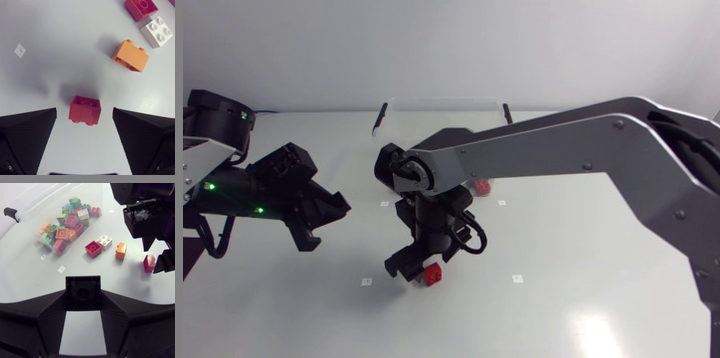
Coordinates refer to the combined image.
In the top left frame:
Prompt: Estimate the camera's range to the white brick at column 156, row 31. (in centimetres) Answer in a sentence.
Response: From the viewpoint of this photo, the white brick at column 156, row 31 is 10.3 centimetres away.

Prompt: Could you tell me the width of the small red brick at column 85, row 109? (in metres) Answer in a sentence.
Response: Measured across, the small red brick at column 85, row 109 comes to 0.031 metres.

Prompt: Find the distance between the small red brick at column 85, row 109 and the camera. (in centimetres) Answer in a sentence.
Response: In camera coordinates, the small red brick at column 85, row 109 has a depth of 10.8 centimetres.

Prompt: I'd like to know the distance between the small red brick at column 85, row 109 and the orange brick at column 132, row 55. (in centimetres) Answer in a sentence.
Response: The distance separating the small red brick at column 85, row 109 and the orange brick at column 132, row 55 is roughly 7.1 centimetres.

